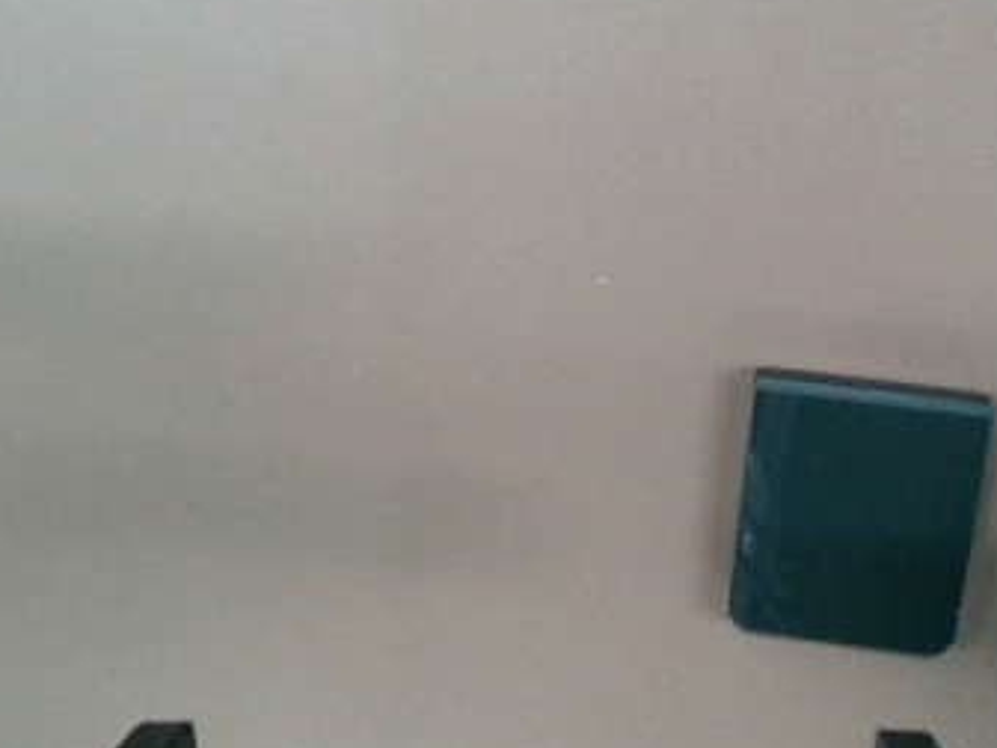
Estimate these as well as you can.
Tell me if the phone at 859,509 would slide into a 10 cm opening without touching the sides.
yes
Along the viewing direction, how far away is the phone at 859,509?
35.3 cm
